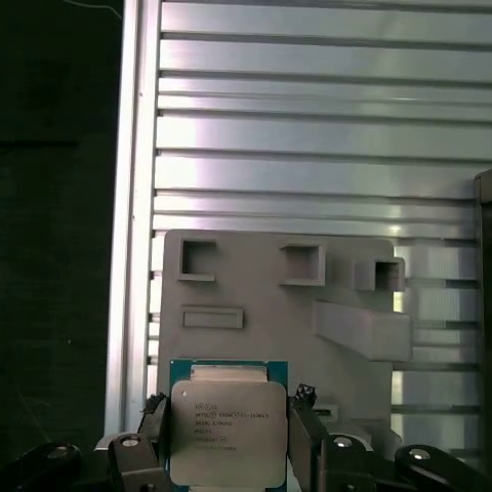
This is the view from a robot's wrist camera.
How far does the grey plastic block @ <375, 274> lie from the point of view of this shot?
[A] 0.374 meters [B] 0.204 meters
A
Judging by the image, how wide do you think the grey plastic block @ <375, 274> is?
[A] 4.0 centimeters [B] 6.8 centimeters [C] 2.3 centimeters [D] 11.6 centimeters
A
